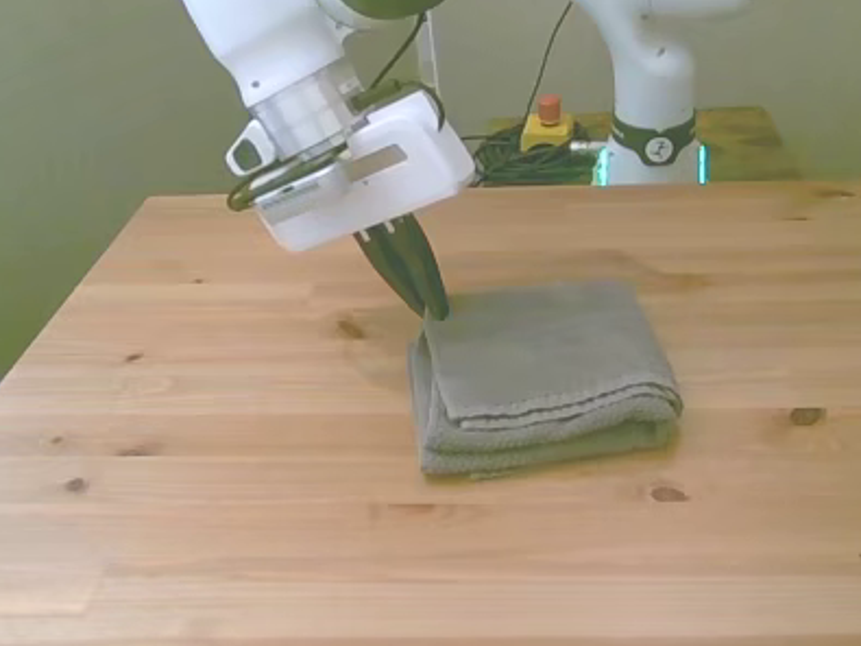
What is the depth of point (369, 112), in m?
0.651
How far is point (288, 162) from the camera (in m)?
0.684
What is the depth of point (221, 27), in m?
0.611
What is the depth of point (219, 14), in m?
0.607
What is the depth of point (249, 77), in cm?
62.9
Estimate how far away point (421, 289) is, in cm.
71.6
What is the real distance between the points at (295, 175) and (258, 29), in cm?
12.8
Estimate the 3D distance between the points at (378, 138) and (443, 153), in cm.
5.2
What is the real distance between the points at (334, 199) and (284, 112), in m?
0.088
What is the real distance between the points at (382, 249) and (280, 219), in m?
0.094
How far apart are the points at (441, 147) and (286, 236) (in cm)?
18.5
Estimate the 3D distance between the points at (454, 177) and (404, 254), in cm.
9.7
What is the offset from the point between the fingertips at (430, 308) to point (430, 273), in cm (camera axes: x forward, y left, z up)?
-1.8, -0.2, 3.1
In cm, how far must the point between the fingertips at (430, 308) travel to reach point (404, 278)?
3.6
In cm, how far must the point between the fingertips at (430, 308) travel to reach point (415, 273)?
4.4
